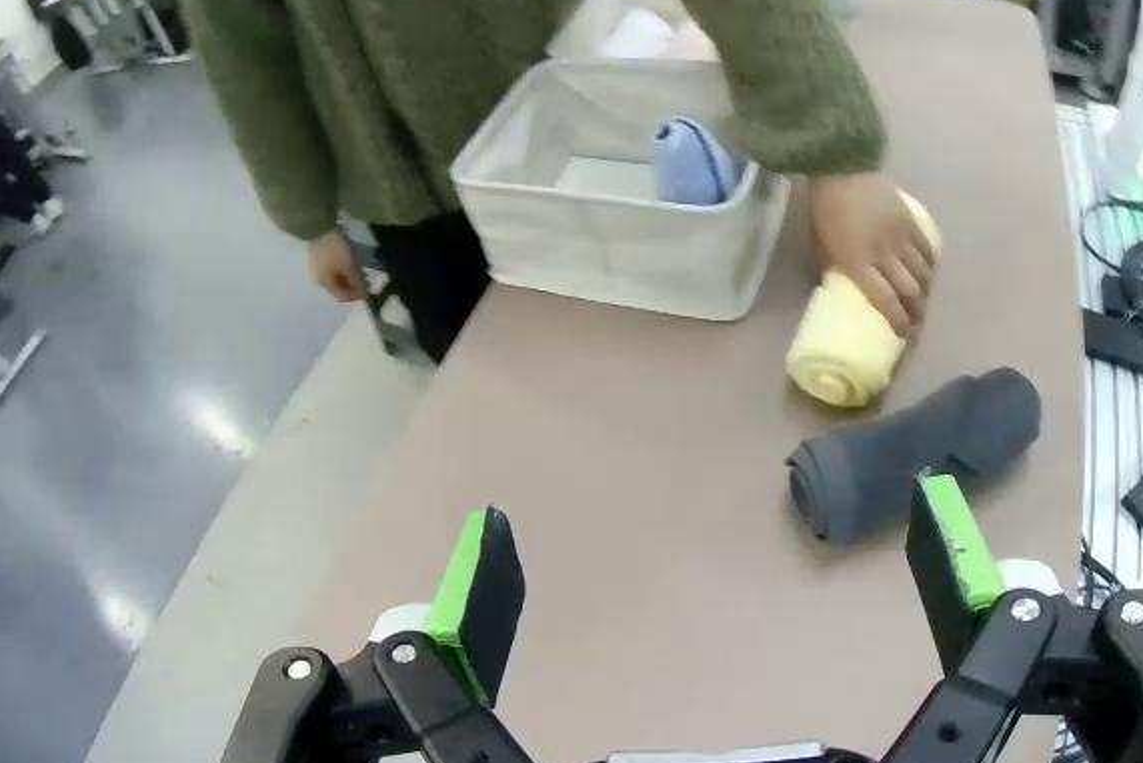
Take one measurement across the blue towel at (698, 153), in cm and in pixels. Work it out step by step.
True size: about 6.8 cm
Endpoints: (698, 125), (698, 205)
Size in pixels = 205 - 125 = 80 px
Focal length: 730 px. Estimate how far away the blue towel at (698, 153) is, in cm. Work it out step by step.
Depth = focal length * true size / size in pixels = 730 * 6.8 / 80 = 62.0 cm
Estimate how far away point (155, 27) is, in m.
3.640
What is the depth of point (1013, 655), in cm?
7.6
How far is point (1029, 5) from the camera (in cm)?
235.6
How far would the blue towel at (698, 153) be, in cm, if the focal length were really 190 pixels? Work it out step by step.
Depth = focal length * true size / size in pixels = 190 * 6.8 / 80 = 16.1 cm
